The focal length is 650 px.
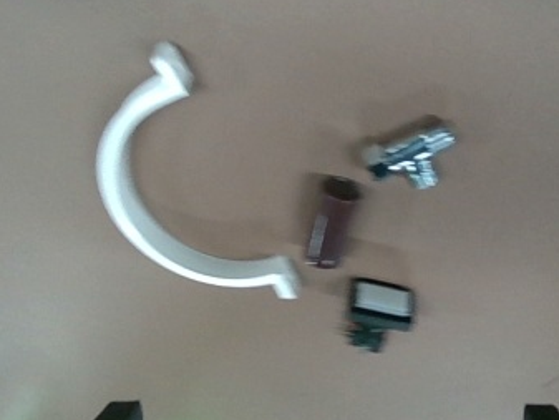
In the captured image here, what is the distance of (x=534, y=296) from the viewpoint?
484mm

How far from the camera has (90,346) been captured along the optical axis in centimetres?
57.2

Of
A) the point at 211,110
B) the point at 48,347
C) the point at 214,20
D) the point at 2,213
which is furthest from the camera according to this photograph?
the point at 48,347

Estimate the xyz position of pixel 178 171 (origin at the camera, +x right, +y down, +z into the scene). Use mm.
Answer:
(-69, -27, 467)

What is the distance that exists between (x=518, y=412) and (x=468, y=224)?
8.35 inches

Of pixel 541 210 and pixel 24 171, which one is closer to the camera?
pixel 541 210

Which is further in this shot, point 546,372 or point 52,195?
point 546,372

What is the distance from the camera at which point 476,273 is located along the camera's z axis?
479 millimetres

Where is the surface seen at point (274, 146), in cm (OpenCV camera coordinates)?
(-0.2, -4.3, 44.5)

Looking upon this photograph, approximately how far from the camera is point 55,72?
43.8cm

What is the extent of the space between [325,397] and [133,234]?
0.228 metres

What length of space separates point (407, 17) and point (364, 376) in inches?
12.23

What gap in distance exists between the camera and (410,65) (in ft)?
1.312

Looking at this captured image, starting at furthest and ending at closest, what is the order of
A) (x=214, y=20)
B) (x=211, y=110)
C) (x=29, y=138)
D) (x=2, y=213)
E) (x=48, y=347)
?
(x=48, y=347) → (x=2, y=213) → (x=29, y=138) → (x=211, y=110) → (x=214, y=20)

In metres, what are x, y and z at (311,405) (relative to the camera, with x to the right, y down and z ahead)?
(0.029, 0.175, 0.579)

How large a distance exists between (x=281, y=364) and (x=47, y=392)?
0.707 ft

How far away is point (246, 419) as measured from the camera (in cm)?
59.9

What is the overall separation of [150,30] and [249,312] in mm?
234

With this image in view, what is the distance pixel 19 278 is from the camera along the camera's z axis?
1.769ft

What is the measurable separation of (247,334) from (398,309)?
0.135 meters

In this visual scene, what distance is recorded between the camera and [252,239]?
19.29 inches

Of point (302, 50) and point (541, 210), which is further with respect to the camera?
point (541, 210)

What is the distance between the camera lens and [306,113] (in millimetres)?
429
